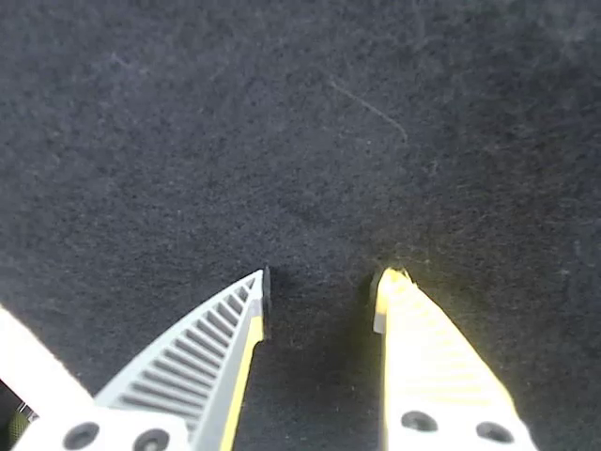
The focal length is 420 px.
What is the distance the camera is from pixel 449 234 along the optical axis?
5.84 inches

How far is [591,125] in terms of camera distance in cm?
13.2

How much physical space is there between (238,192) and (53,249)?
0.260 feet

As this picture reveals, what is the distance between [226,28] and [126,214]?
0.076m

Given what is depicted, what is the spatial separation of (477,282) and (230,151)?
3.92 inches

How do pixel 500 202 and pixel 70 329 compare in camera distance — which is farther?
pixel 70 329

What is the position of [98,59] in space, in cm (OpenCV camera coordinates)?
(-6.6, -5.5, 13.9)

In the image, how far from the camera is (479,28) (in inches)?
4.91

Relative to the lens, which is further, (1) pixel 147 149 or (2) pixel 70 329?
(2) pixel 70 329

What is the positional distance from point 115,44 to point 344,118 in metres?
0.077

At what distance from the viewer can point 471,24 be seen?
0.124m

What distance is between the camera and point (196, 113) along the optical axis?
14.2 cm

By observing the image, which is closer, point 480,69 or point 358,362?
point 480,69

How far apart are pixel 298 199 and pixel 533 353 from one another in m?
0.107

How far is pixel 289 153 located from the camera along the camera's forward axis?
0.473ft

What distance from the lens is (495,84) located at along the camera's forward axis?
0.426 ft

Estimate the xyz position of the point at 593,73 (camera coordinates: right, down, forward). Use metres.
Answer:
(0.088, -0.046, 0.126)

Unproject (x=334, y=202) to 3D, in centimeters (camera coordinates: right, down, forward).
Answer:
(1.2, -0.9, 14.9)

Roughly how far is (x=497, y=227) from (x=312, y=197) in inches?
2.53

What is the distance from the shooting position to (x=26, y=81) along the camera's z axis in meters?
0.143

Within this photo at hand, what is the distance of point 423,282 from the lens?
15.5 centimetres
